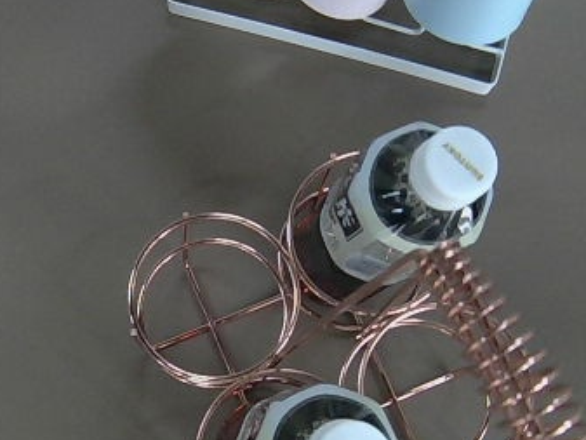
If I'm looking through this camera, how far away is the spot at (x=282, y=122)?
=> 22.5in
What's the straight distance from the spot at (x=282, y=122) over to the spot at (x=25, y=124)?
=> 6.9in
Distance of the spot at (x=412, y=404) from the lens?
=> 20.7in
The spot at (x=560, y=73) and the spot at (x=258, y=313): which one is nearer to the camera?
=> the spot at (x=258, y=313)
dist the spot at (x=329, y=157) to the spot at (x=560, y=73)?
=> 7.1in
